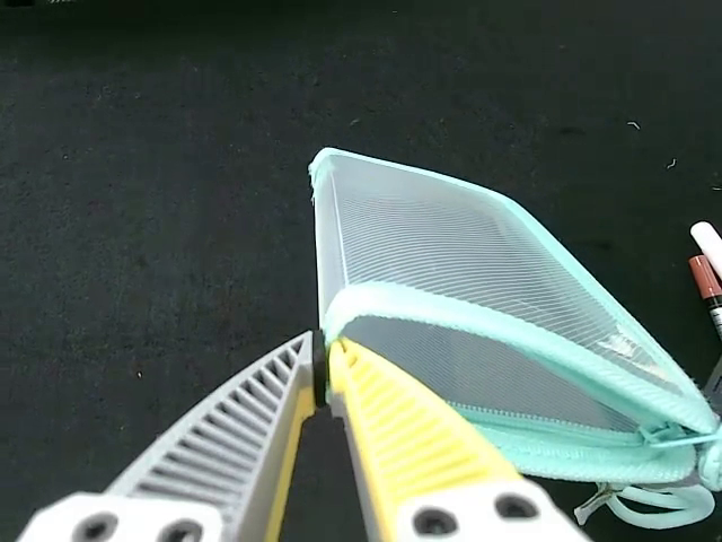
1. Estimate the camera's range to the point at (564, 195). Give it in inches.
About 13.1 in.
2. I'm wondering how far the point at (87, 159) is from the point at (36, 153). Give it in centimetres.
Best guess: 3.8 cm.
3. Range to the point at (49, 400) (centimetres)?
Maybe 28.0 cm.
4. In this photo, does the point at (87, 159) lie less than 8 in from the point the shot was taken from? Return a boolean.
false
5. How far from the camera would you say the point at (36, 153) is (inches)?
That's 13.9 in.
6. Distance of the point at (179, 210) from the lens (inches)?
Approximately 12.9 in.
